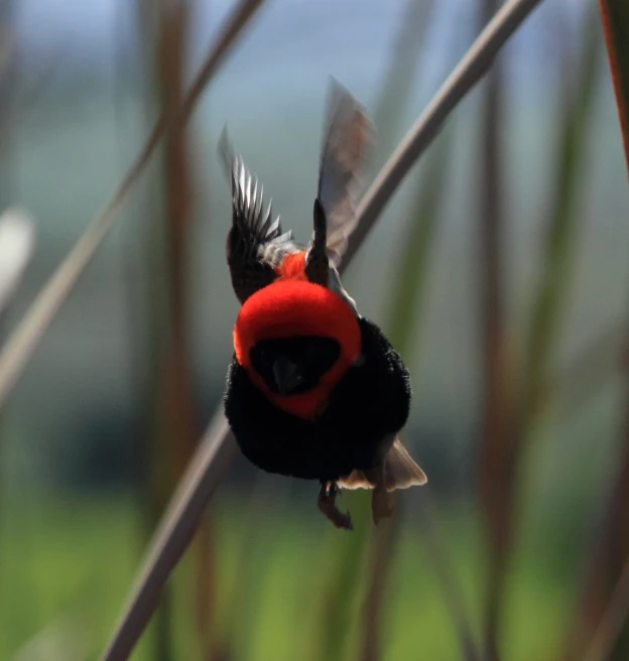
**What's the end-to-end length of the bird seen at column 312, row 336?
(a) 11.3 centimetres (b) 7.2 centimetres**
(a)

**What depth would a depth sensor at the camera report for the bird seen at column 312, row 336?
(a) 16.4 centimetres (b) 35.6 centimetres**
(b)

